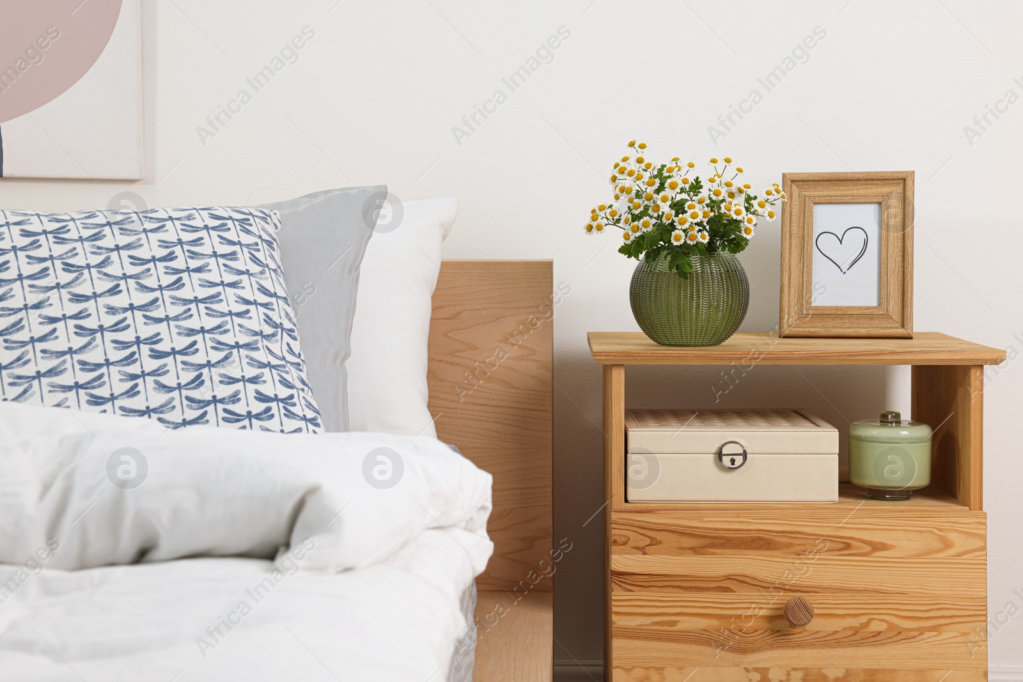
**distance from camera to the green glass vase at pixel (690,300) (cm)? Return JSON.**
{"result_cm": 124.9}

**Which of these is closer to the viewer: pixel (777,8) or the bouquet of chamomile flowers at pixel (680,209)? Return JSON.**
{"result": "bouquet of chamomile flowers at pixel (680,209)"}

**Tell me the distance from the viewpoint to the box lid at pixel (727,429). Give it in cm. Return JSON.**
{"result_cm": 120.9}

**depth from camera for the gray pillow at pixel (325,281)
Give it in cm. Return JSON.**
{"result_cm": 119.8}

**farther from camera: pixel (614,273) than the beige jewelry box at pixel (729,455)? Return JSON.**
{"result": true}

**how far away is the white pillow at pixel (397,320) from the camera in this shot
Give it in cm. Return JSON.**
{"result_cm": 123.4}

